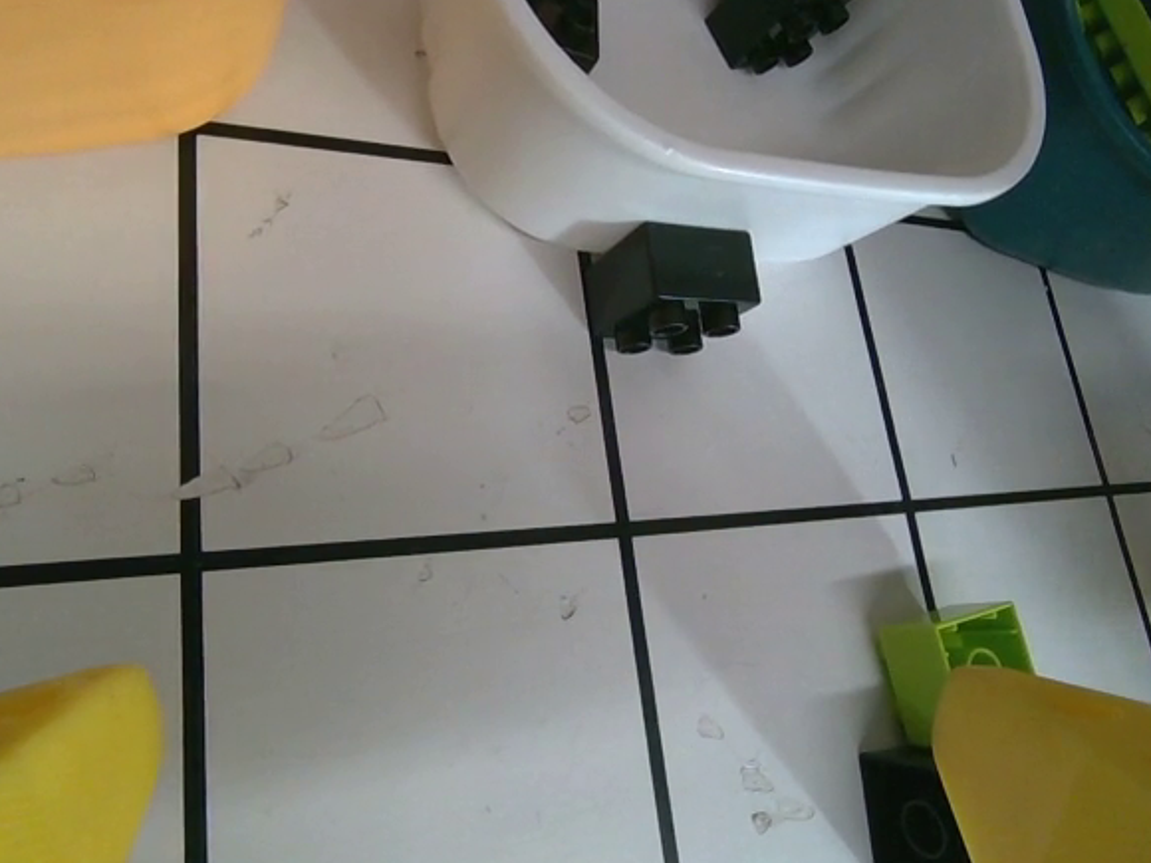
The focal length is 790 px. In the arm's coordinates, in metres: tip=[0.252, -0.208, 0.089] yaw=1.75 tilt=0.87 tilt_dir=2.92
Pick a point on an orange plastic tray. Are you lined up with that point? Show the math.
Orange plastic tray: pixel (64, 42)
Going straight down, the gripper lands at: (379, 692)
Offset right in the picture ≈ -0.069 m
Offset up in the picture ≈ 0.099 m
Picture right, in the arm's axes = (cos(yaw), sin(yaw)) = (cos(1.75), sin(1.75)) = (-0.178, 0.984)
Picture up, in the arm's axes = (-sin(yaw), cos(yaw)) = (-0.984, -0.178)
Move = offset right · picture right + offset up · picture up = -0.069 · (-0.178, 0.984) + 0.099 · (-0.984, -0.178) = (-0.085, -0.086) m
Goal = tip + move = (0.252, -0.208) + (-0.085, -0.086) = (0.167, -0.294) m
Length of the move = √((-0.085)² + (-0.086)²) = 0.121 m
Lined up (within 0.02 m)? 0.121 ≥ 0.02, so no
